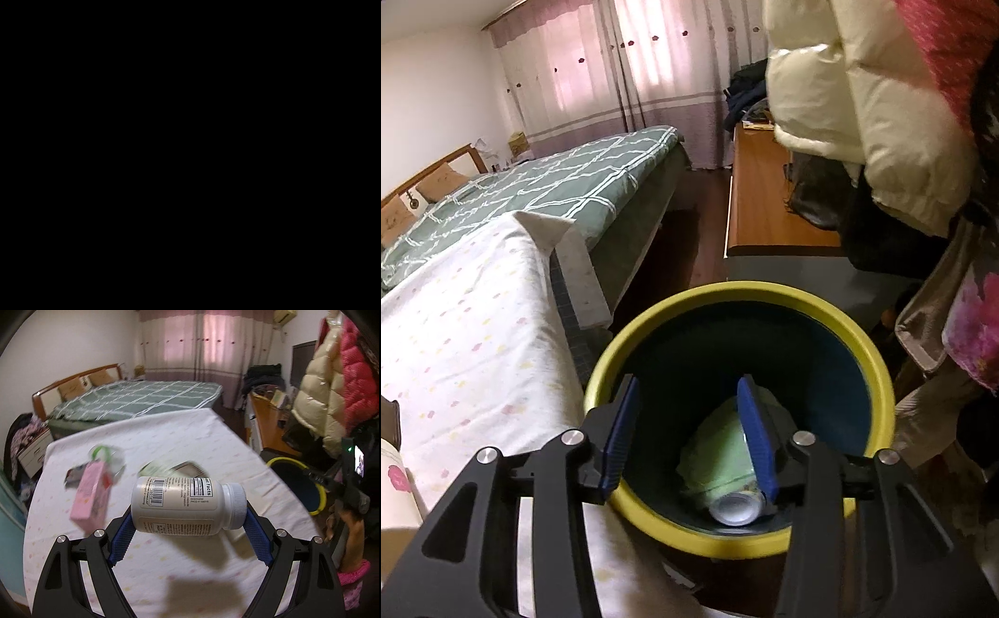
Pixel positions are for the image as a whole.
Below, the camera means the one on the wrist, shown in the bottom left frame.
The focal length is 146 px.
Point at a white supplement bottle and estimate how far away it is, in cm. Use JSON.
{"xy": [187, 503], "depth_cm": 9.3}
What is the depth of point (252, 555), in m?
0.17
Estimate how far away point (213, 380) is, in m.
2.57
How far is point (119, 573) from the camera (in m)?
0.14
